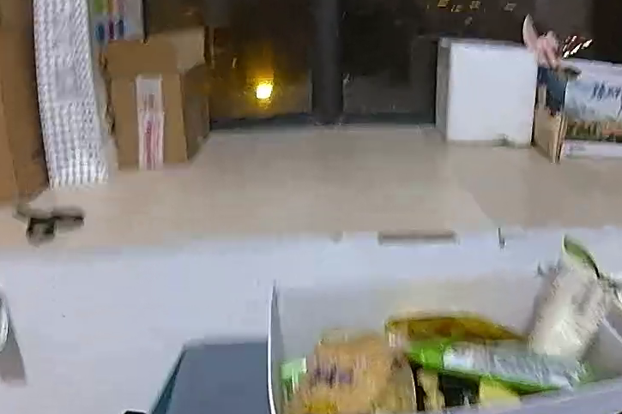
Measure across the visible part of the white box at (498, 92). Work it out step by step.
Actual span ≈ 17.6 cm
Edge pixels: (437, 88), (535, 95)
Span in pixels = √((535 - 437)² + (95 - 88)²) = 98 px
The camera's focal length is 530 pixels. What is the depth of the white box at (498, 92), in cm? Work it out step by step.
Distance from the camera = focal length × actual span / span in pixels = 530 × 17.6 / 98 = 95.2 cm
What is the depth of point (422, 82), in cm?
105.2
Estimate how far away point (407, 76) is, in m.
1.043
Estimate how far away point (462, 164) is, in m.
0.818
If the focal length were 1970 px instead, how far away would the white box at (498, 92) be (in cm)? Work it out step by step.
Distance from the camera = focal length × actual span / span in pixels = 1970 × 17.6 / 98 = 353.8 cm
